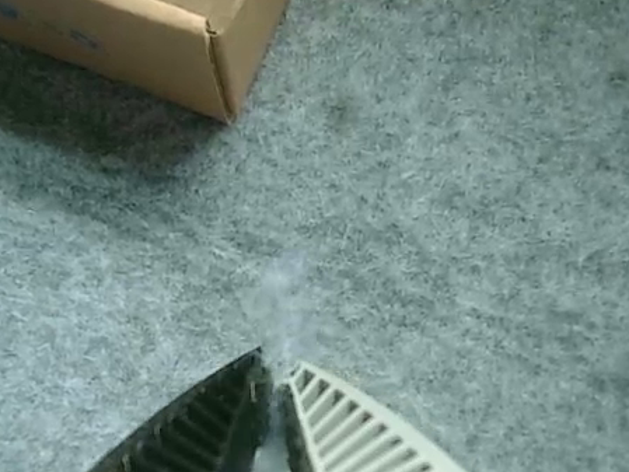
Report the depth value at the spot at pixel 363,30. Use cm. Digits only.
19.7
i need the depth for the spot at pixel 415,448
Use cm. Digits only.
10.0
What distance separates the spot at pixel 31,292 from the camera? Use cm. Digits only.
17.8
